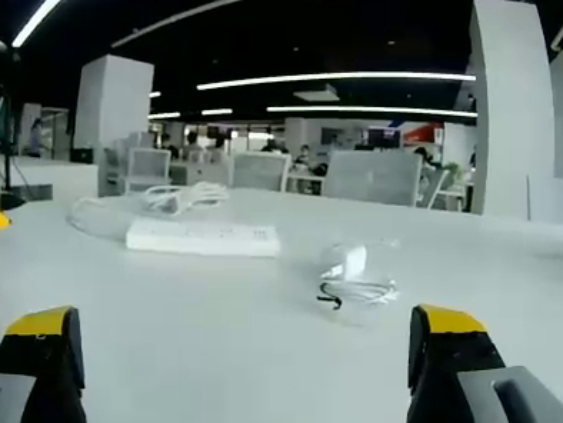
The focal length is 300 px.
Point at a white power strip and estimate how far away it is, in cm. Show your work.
Pixel: (207, 239)
Opposite edges: (127, 233), (279, 243)
Span in pixels = √((279 − 127)² + (243 − 233)²) = 152 px
Actual span ≈ 20.5 cm
Depth = focal length × actual span ÷ span in pixels = 300 × 20.5 ÷ 152 = 40.5 cm
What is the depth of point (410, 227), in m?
0.608
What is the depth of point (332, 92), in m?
4.615
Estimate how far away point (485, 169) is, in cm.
208.9
